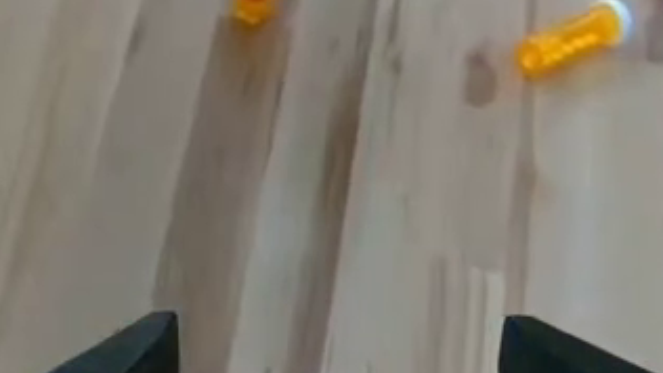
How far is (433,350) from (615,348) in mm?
96

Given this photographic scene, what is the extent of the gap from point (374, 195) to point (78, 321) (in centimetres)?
16.3

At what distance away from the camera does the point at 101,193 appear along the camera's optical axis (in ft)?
1.118

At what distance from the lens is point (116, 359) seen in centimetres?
8.3

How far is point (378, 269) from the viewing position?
1.145 feet

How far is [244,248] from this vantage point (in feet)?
1.124

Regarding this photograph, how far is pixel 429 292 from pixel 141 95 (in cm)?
18.4

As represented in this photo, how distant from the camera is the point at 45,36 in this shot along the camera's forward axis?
14.40 inches

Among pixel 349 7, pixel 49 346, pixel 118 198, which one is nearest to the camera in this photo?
pixel 49 346

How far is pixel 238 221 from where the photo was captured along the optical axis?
347 millimetres

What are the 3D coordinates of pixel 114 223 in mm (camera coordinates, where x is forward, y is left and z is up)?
(337, 110, -19)

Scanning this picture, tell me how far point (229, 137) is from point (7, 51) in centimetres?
12.9

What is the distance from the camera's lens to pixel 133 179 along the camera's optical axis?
1.135ft

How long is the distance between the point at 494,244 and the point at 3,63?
27.8 cm

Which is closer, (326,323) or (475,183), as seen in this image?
(326,323)

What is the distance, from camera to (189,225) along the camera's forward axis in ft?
1.122

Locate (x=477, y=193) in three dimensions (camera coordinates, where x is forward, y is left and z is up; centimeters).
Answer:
(37.1, -7.8, -0.5)

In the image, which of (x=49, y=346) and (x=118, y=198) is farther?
(x=118, y=198)

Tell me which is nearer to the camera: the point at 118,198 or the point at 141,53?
the point at 118,198

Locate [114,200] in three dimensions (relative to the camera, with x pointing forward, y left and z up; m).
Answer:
(0.341, 0.111, -0.007)

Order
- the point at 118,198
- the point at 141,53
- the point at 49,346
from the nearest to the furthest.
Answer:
the point at 49,346, the point at 118,198, the point at 141,53

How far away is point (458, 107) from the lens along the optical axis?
38.8 centimetres

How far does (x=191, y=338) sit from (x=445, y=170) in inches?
6.34
